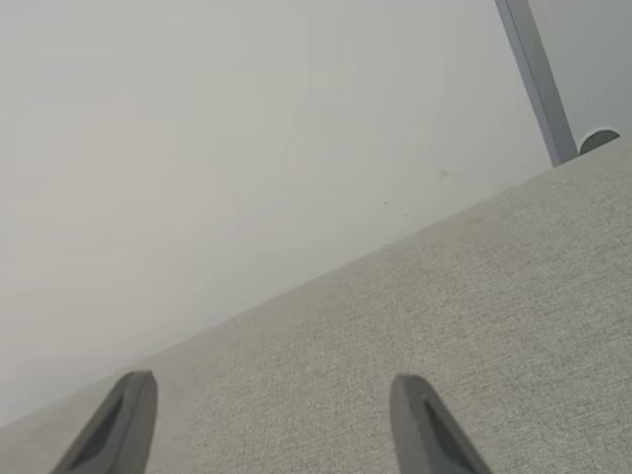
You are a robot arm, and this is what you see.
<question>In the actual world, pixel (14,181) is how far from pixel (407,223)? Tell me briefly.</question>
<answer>Estimated: 17.4 inches.</answer>
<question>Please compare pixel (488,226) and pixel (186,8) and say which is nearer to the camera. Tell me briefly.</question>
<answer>Pixel (488,226) is in front.</answer>
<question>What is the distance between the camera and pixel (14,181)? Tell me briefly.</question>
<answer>About 25.8 inches.</answer>
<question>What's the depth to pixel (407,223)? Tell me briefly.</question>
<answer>I'd estimate 26.2 inches.</answer>
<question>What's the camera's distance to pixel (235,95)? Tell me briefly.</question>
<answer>Close to 24.2 inches.</answer>
